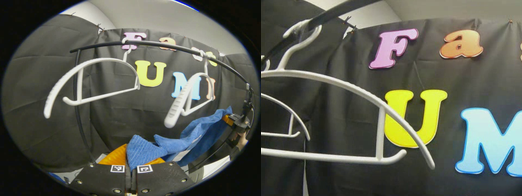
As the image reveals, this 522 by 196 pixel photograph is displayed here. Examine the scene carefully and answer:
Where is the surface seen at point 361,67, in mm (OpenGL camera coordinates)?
(-202, 217, -1125)

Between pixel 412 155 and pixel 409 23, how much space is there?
3.077 ft

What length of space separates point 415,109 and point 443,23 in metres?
0.65

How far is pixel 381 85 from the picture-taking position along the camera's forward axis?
3.255 ft

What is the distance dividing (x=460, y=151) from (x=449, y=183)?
0.493 feet

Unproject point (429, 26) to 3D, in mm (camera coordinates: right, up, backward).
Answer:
(183, 522, -1047)

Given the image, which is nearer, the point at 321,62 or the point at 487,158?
the point at 487,158

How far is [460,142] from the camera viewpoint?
0.64 m

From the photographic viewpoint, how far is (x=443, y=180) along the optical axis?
600mm

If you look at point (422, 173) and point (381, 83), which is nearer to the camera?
point (422, 173)

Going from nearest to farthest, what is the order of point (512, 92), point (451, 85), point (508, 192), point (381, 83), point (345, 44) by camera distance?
point (508, 192), point (512, 92), point (451, 85), point (381, 83), point (345, 44)

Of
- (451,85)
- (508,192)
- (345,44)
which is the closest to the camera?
(508,192)

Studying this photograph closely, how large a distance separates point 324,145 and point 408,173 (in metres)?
0.57

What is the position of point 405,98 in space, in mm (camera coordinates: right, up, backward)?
(70, -5, -869)

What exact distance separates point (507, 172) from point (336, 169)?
2.752 feet

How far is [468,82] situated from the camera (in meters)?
0.75

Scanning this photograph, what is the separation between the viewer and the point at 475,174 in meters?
0.55

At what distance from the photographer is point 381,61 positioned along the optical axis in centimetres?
107.2

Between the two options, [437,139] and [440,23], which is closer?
[437,139]

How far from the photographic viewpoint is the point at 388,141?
0.79m

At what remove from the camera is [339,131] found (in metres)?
0.98

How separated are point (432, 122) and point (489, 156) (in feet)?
0.95

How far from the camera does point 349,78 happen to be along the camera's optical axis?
1143 millimetres
